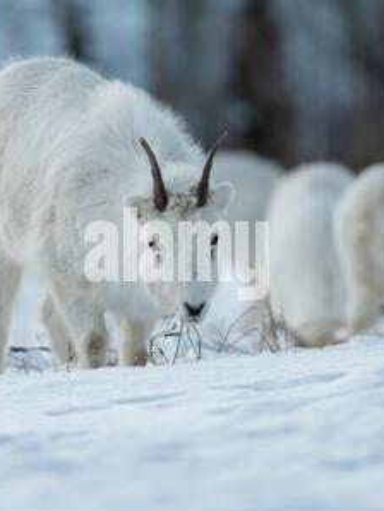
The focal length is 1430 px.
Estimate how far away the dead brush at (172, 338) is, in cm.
669.5
